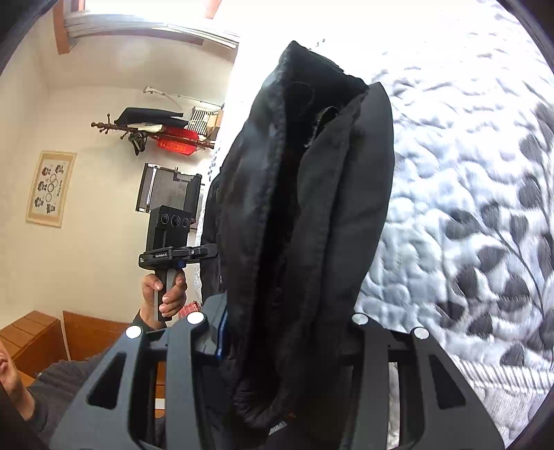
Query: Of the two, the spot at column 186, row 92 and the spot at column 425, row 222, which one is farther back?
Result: spot at column 186, row 92
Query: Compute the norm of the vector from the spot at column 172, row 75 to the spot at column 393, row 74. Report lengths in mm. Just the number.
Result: 2772
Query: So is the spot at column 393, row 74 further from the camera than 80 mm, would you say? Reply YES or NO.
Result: YES
